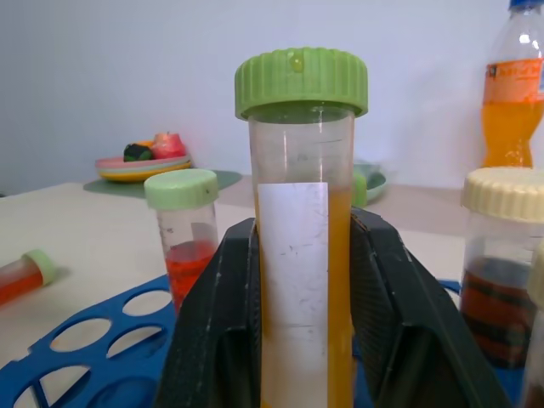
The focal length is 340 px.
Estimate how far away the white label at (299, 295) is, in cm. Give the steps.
Real size ~ 1.5 cm
Edge pixels: (266, 296), (327, 295)
Apparent size = sqrt((327 - 266)**2 + (296 - 295)**2) = 61 px
Depth = focal length * real size / apparent size = 340 * 1.5 / 61 = 8.4 cm
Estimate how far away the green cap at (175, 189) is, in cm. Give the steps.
Real size ~ 3.4 cm
Edge pixels: (145, 192), (218, 186)
Apparent size = sqrt((218 - 145)**2 + (192 - 186)**2) = 73 px
Depth = focal length * real size / apparent size = 340 * 3.4 / 73 = 15.8 cm
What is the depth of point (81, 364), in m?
0.146
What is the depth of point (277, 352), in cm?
8.2
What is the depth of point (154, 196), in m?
0.154
